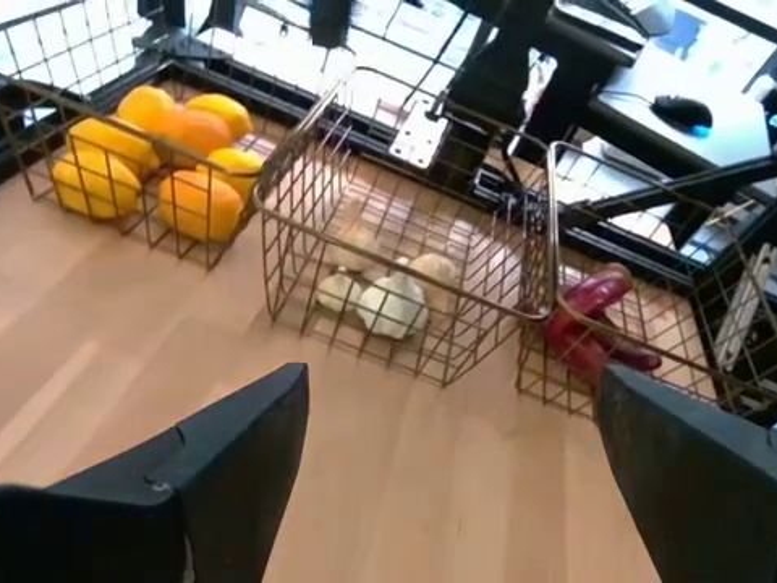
To push the yellow lemon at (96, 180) off the nearer of the photo's left and right edges, which side of it do I poke, right or left?
right
Cutting the photo along a vertical line between the garlic bulb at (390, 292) and the yellow lemon, which half, right or left, would the garlic bulb end up in?
right
If this photo were flipped upside down, would the garlic bulb appear above the yellow lemon?
yes
